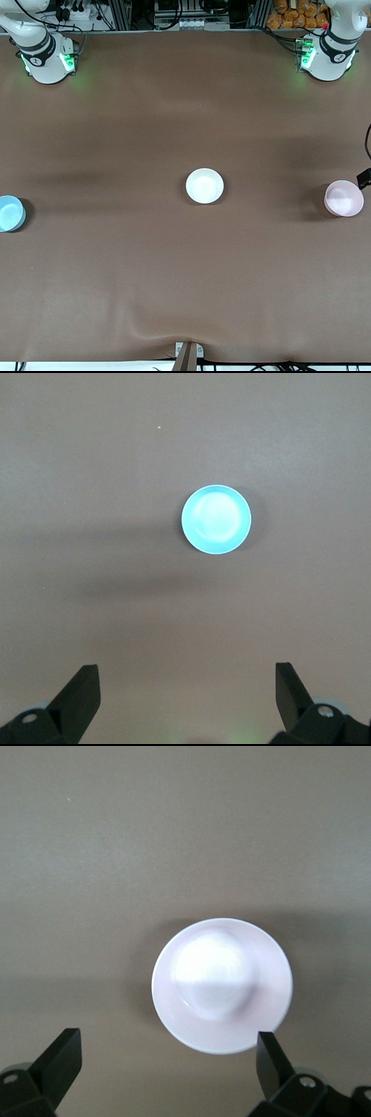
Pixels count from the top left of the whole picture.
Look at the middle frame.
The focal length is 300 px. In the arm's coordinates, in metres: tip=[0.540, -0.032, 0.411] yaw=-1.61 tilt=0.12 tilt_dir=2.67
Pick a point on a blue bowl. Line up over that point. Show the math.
Blue bowl: pixel (216, 521)
Where the gripper would land: (210, 544)
Gap right in the picture ≈ 0.012 m
Gap up in the picture ≈ 0.042 m
Picture right, in the arm's axes = (cos(yaw), sin(yaw)) = (cos(-1.61), sin(-1.61)) = (-0.039, -0.999)
Picture up, in the arm's axes = (-sin(yaw), cos(yaw)) = (0.999, -0.039)
Move = gap right * picture right + gap up * picture up = 0.012 * (-0.039, -0.999) + 0.042 * (0.999, -0.039) = (0.041, -0.014) m
New position = tip + move = (0.540, -0.032) + (0.041, -0.014) = (0.581, -0.046) m
Length of the move = sqrt(0.041^2 + (-0.014)^2) = 0.043 m
Lined up already (within 0.02 m)? 0.043 >= 0.02, so no
